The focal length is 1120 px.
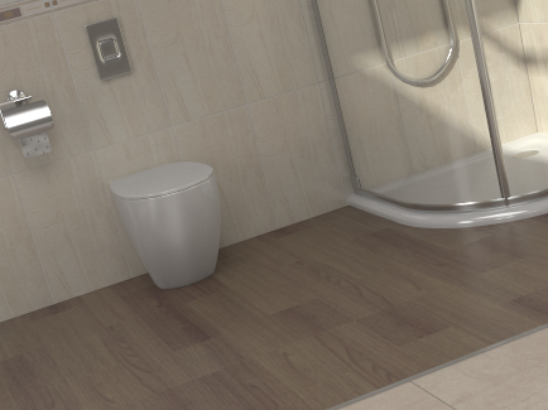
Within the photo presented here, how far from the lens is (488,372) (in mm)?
2651

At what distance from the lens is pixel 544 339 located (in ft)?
9.04

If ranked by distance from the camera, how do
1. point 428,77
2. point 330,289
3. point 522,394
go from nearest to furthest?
point 522,394 → point 330,289 → point 428,77

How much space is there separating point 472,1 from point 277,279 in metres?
1.10

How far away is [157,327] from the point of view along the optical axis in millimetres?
3574

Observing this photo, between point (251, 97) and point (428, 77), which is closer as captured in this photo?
point (428, 77)

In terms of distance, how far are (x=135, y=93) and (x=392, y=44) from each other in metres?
0.96

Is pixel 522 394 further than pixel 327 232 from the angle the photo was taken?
No

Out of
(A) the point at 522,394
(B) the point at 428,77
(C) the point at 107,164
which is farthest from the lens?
(C) the point at 107,164

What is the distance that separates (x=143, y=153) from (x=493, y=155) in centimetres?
128

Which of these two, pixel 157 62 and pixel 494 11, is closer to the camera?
pixel 494 11

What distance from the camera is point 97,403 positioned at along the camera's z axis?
306 centimetres

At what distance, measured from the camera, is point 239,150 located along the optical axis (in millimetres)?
4278

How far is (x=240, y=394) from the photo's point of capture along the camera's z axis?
2.89 m

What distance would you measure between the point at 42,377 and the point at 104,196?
94 centimetres

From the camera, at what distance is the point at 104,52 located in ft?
13.3

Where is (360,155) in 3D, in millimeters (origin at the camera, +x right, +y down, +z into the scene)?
(330, -186, 4295)

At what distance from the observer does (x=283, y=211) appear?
438cm

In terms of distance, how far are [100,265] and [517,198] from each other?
1.53m

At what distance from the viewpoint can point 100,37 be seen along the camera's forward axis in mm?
4031

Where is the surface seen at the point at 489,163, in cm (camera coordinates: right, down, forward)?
(72, -14, 376)

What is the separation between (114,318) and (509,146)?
1442 mm

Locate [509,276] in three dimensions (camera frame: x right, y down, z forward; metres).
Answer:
(0.68, 0.21, 3.25)
